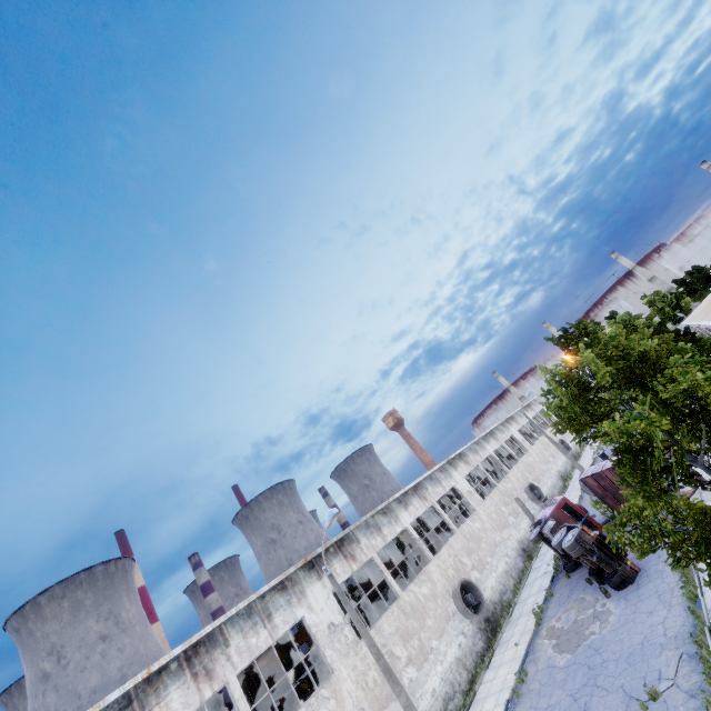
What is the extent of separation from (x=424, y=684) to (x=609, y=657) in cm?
908

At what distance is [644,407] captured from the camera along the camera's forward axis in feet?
63.5

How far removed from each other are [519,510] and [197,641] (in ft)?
95.7

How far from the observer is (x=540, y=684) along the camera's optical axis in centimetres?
1513

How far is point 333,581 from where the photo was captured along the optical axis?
14672mm

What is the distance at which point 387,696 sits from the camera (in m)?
16.7

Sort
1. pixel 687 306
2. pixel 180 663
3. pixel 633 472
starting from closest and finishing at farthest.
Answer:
pixel 633 472 < pixel 180 663 < pixel 687 306

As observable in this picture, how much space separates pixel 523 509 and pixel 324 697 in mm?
17284

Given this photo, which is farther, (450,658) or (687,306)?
(687,306)

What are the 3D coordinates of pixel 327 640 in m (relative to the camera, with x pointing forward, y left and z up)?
(17.06, 1.36, -13.68)

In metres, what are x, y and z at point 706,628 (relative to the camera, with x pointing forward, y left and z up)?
(11.34, -11.18, -8.70)

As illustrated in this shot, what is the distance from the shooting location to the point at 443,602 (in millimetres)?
21938

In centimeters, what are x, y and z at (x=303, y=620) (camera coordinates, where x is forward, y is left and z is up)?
(1733, 252, -1291)

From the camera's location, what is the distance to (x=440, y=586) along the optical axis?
2272cm

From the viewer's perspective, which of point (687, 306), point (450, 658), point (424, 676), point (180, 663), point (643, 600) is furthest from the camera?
point (687, 306)

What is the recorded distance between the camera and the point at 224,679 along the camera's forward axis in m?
14.2

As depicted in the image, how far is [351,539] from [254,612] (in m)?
7.05

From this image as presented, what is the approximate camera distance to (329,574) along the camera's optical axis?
14.8 metres

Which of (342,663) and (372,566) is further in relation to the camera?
(372,566)

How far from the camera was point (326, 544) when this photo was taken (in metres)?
20.2

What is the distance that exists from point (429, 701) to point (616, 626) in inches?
377

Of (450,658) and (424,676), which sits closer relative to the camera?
(424,676)

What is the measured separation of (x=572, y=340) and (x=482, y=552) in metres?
23.5
